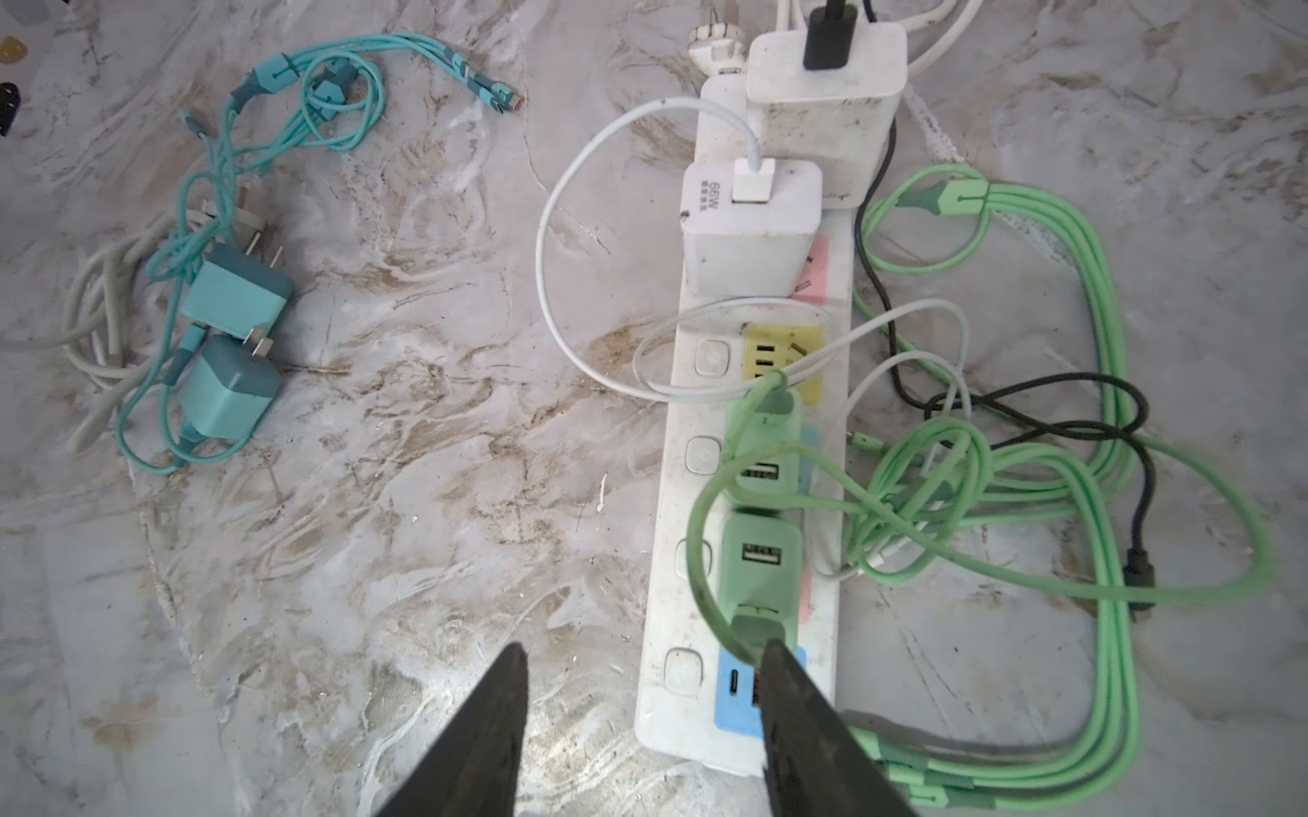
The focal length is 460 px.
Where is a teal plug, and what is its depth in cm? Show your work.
Location: (237, 296)
Edge pixels: (219, 331), (256, 261)
Apparent span = √((256 − 219)² + (331 − 261)²) = 79 px
True span ≈ 4.5 cm
Distance from the camera = focal length × true span / apparent span = 460 × 4.5 / 79 = 26.2 cm
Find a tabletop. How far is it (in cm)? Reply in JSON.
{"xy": [424, 530], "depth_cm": 25.6}
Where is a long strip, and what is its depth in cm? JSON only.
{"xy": [679, 616], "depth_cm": 19.3}
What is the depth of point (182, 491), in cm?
29.5
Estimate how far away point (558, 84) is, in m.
0.294
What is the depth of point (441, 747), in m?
0.068
